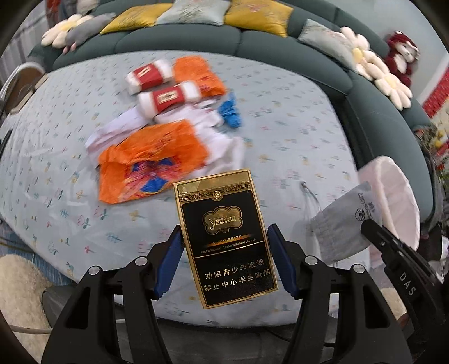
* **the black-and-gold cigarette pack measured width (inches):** 2
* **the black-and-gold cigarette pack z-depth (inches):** 4
